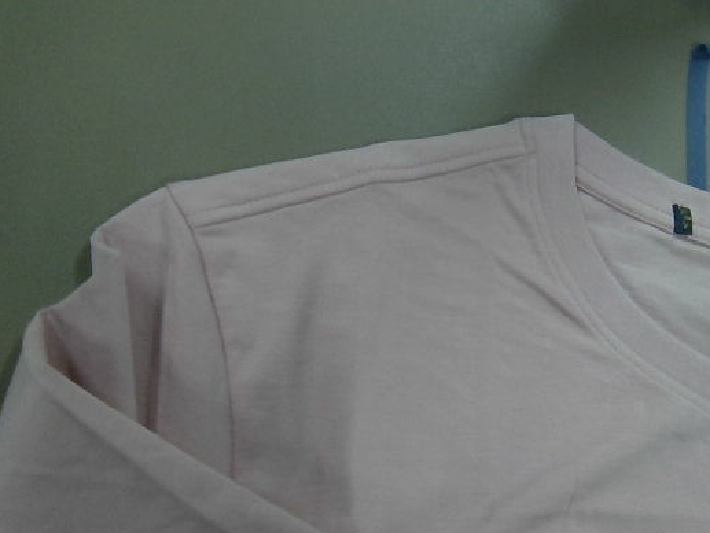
Prompt: does the camera sit more than 5 in from the surface at (85, 232)
Response: Yes.

Prompt: Between the surface at (422, 338) and the surface at (629, 225), which is further from where the shot was taken?
Response: The surface at (629, 225).

Prompt: Please tell me the depth of the surface at (209, 47) as seen from the camera.
Response: 8.8 in.

Prompt: Estimate depth: the surface at (128, 366).
Response: 7.3 in.

Prompt: Please compute the straight-line distance between the surface at (80, 92) and the surface at (209, 47).
Response: 1.8 in.

